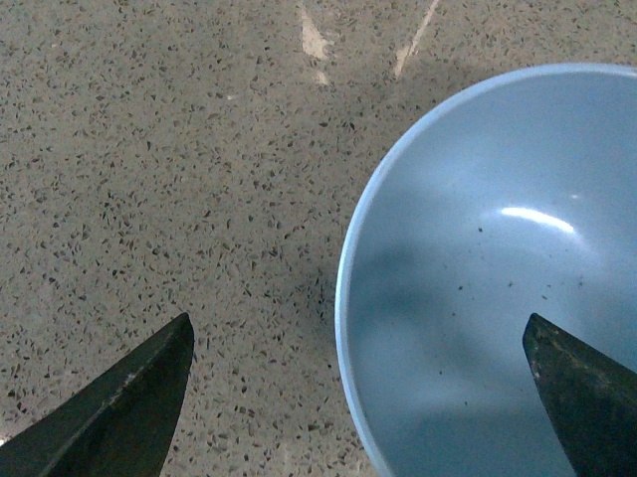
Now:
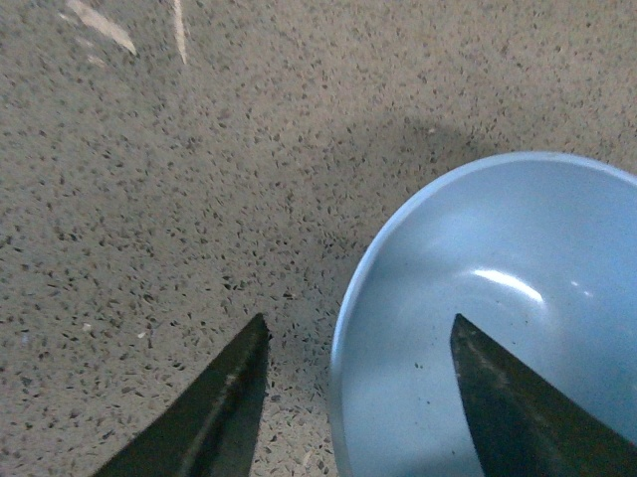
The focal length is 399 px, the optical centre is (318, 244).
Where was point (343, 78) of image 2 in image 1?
out of view
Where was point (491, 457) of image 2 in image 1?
on the gripper
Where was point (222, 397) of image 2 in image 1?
on the gripper
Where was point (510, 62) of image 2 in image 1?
out of view
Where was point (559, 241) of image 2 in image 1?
out of view
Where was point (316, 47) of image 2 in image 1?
out of view
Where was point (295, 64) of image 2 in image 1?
out of view
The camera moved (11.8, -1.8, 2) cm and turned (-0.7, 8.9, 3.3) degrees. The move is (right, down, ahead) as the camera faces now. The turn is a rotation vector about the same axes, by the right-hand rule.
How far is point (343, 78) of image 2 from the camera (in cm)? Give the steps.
Same point in image 1: out of view, so can't triangulate
Depth ~ 17.2 cm
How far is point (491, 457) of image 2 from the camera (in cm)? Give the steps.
Same point in image 1: it moves with the camera, so can't triangulate
Depth ~ 8.2 cm
